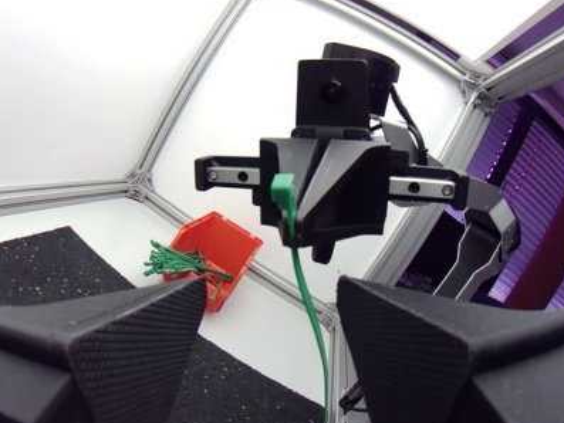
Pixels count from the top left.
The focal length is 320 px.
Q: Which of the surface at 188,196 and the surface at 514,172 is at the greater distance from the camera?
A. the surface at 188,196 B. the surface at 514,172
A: B
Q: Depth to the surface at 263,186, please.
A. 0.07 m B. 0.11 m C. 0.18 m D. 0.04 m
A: C
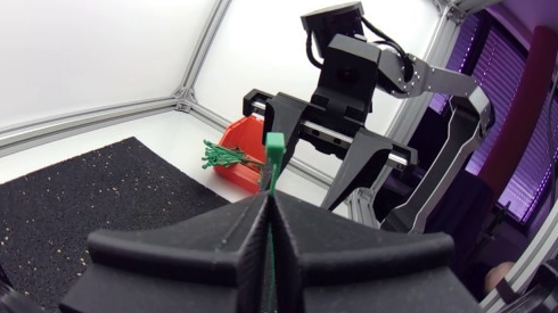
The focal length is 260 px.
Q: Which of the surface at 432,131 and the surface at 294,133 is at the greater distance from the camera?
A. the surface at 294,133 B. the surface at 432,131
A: B
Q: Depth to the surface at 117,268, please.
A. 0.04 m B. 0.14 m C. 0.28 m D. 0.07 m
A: A
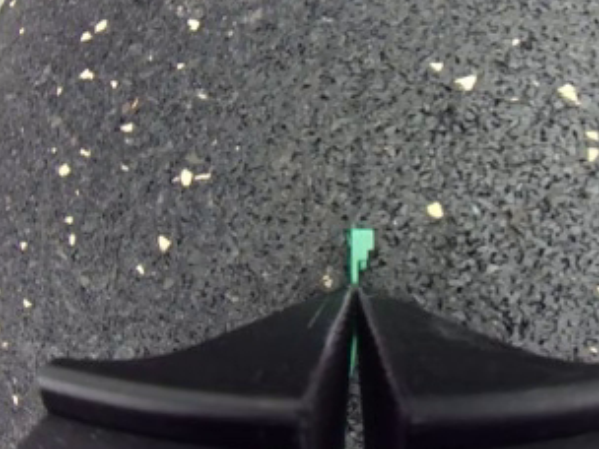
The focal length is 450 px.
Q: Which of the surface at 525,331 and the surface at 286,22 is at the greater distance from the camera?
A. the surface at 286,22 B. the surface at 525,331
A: A
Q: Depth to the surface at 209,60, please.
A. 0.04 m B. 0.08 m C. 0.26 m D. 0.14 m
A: D
